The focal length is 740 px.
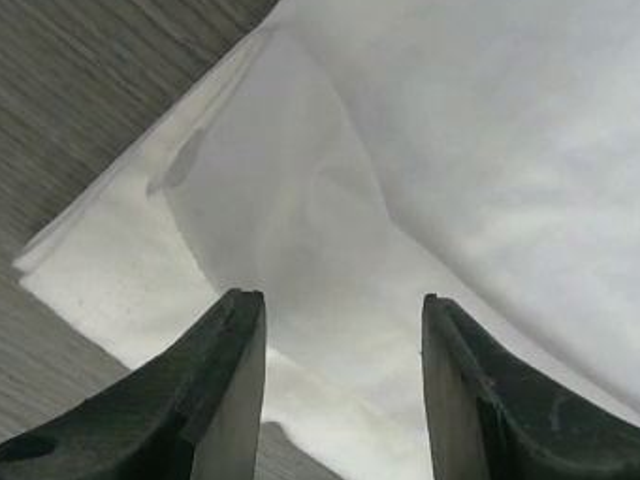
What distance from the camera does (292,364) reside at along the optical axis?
0.642 feet

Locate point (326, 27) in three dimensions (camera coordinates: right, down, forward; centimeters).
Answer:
(0.2, -4.7, 16.3)

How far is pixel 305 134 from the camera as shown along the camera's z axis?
0.173 meters

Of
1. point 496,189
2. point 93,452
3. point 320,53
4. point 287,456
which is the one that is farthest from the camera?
point 287,456

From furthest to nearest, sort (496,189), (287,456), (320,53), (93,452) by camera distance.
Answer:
(287,456), (496,189), (320,53), (93,452)

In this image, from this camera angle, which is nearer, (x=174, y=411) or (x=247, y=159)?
(x=174, y=411)

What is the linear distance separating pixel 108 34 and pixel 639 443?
133 mm

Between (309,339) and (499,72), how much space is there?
0.082m

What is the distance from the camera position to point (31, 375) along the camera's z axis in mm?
195

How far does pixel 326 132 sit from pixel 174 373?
8.8cm

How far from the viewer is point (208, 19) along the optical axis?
0.161 meters

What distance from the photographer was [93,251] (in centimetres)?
17.8

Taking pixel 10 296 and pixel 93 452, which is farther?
pixel 10 296

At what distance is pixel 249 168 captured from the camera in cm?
17.4

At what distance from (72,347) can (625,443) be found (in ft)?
0.499

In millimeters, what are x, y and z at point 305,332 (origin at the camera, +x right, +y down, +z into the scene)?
(-3, 24, 192)

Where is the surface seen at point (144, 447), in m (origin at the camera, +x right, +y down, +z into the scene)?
(-0.017, 0.020, 0.073)

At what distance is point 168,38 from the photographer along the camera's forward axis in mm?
162

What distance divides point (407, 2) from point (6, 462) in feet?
0.425

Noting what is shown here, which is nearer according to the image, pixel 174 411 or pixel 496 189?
pixel 174 411

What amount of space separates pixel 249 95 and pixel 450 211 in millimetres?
60

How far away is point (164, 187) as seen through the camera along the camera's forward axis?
17.3 cm

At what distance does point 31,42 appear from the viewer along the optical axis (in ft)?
0.521
